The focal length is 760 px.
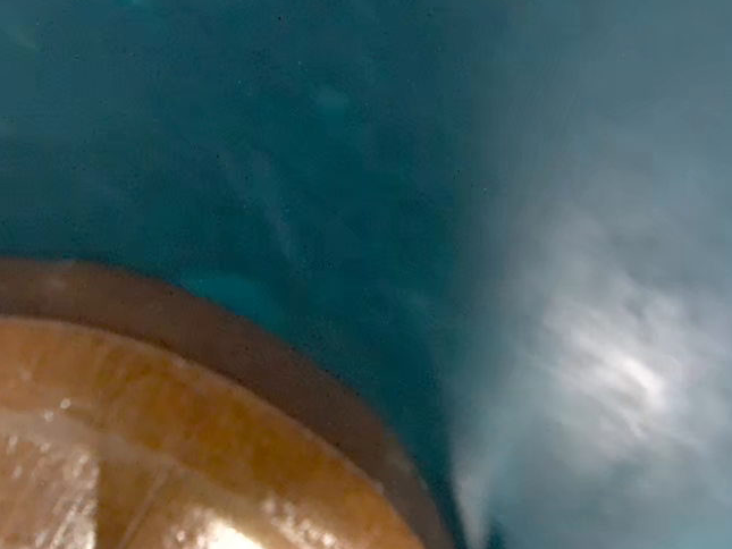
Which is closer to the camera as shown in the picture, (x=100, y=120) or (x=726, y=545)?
(x=100, y=120)

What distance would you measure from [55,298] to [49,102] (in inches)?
0.71

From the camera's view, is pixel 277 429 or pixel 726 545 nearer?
pixel 277 429

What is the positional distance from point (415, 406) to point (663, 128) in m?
0.04

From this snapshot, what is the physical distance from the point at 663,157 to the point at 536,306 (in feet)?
0.06

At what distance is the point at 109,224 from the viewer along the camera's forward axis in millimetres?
76

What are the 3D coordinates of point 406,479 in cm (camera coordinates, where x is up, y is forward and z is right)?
(-2.1, 8.6, 0.4)

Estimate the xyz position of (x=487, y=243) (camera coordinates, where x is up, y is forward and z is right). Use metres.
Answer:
(0.003, 0.079, 0.012)

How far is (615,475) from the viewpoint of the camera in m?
0.09

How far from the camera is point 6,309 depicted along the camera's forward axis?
0.07 m

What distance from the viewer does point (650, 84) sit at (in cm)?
7.3

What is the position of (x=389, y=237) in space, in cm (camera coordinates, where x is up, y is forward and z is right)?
(0.4, 7.8, 0.2)

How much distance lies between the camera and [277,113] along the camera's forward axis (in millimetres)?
72

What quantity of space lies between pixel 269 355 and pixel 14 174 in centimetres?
3.1

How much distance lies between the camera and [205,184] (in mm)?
75

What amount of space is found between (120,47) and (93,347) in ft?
0.09

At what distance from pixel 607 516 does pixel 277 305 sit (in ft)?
0.15

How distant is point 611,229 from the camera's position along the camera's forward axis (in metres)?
0.08

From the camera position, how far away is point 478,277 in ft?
0.26

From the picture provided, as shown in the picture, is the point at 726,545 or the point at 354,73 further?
the point at 726,545

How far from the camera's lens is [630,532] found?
9.5cm
